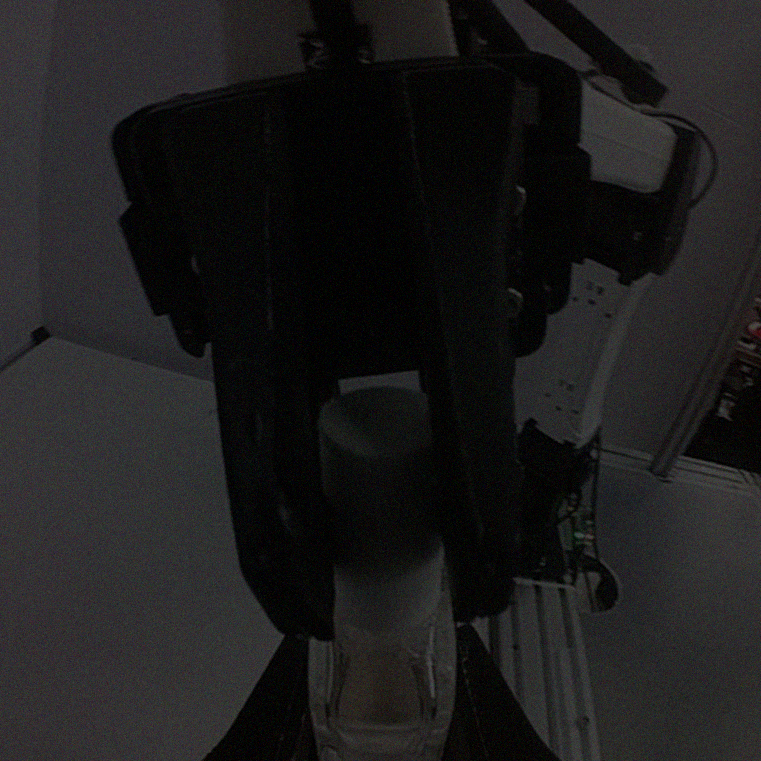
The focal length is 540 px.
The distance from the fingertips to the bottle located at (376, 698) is 2.8 cm.
